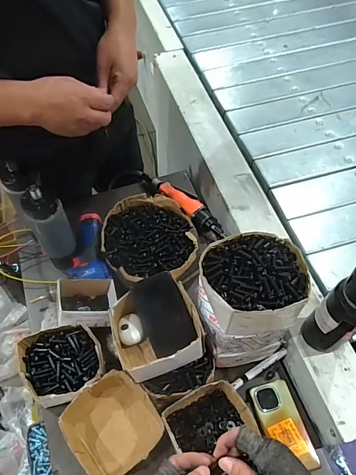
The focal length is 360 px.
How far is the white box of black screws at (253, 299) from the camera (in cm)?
62.7
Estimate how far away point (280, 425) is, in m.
0.664
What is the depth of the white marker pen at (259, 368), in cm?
71.7
